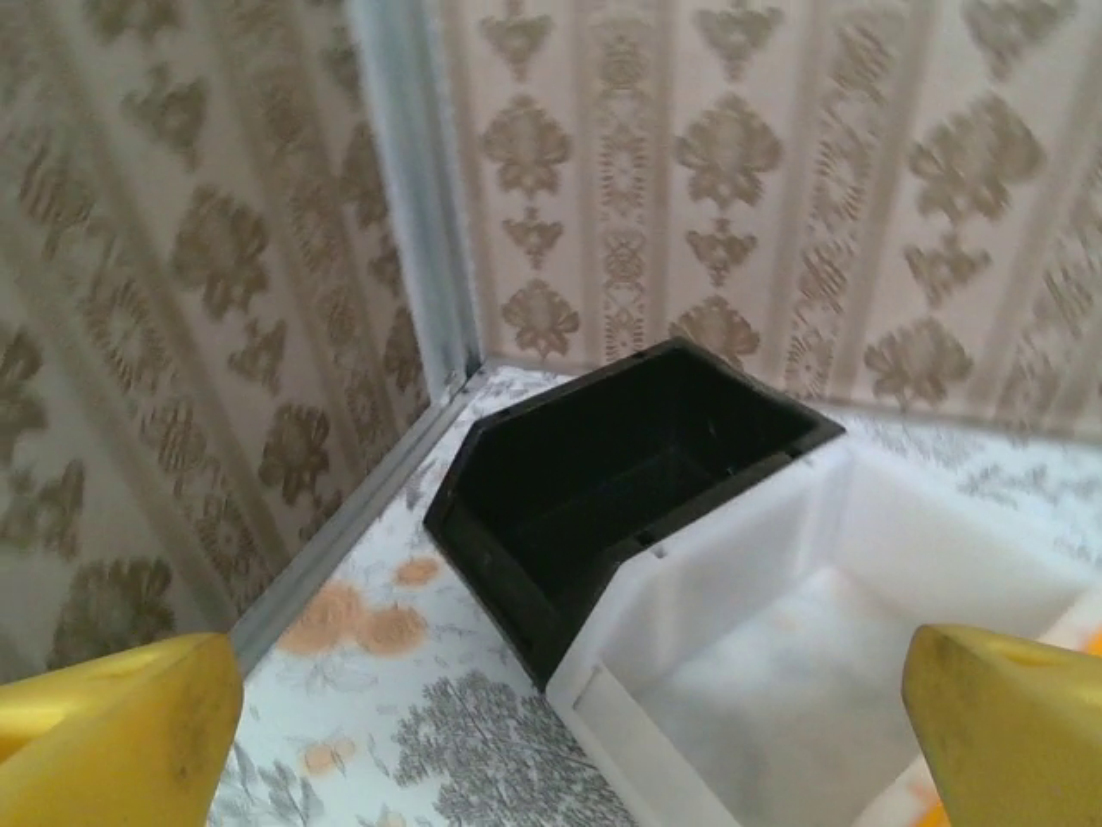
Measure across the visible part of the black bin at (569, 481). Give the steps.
Real size: about 18.2 cm
Edges: (472, 587), (729, 366)
Size in pixels = sqrt((729 - 472)^2 + (587 - 366)^2) = 339 px
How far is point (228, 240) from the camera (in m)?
0.36
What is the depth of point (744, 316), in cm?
49.0
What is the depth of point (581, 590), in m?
0.28
